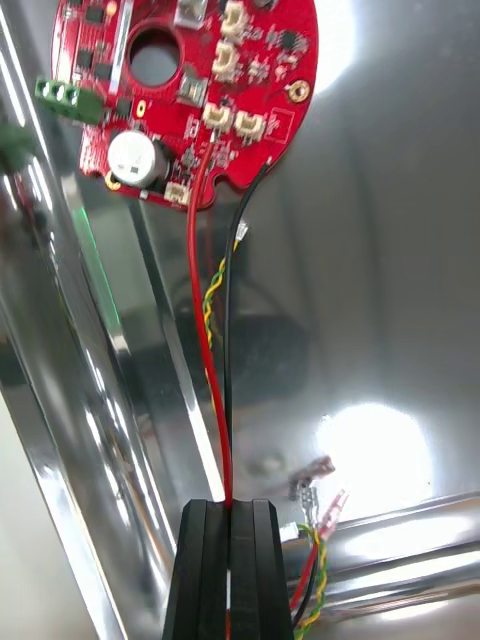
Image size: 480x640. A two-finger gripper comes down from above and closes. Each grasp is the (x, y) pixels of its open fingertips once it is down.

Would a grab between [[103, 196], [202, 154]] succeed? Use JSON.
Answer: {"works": true}

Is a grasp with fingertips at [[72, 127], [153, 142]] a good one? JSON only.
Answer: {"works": false, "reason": "finger_hits_object"}

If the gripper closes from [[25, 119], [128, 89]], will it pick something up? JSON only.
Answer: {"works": true}

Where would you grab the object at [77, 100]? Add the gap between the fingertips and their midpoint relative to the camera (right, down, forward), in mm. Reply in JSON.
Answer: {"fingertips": [[66, 153], [83, 55]], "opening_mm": 32, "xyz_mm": [-53, -73, 133]}

